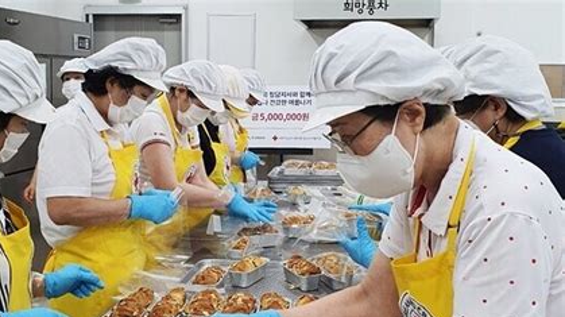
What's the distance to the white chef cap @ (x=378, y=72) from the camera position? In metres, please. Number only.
1.54
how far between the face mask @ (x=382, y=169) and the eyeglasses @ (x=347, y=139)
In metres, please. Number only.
0.07
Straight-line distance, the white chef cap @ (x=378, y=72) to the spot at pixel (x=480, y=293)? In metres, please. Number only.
0.35
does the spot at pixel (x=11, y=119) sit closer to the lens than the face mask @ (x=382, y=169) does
no
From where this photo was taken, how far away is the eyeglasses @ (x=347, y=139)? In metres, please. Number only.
1.62
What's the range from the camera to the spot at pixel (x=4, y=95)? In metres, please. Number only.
1.92
